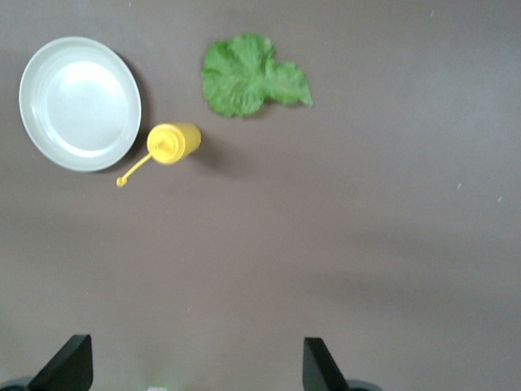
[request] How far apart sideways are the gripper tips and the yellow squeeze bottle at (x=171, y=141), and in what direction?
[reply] 0.050 meters to the left
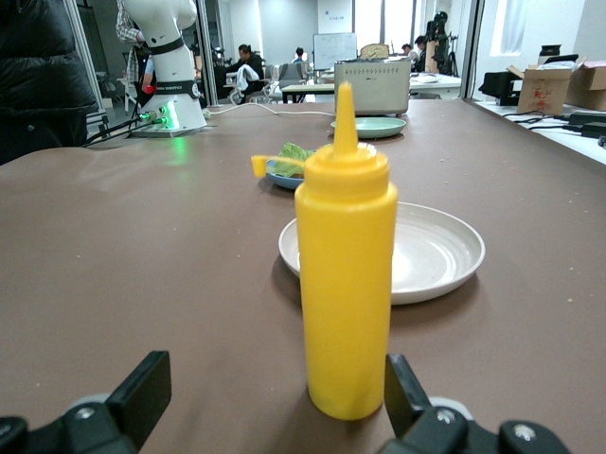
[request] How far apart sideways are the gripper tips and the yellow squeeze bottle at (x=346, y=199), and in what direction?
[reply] 0.027 meters to the right
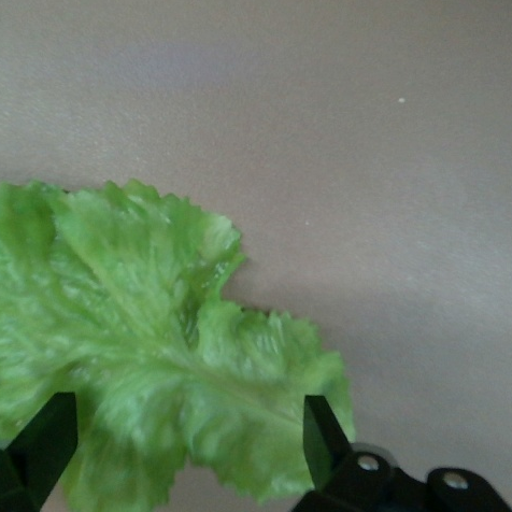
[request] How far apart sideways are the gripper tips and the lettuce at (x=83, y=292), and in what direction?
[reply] 0.038 meters to the left
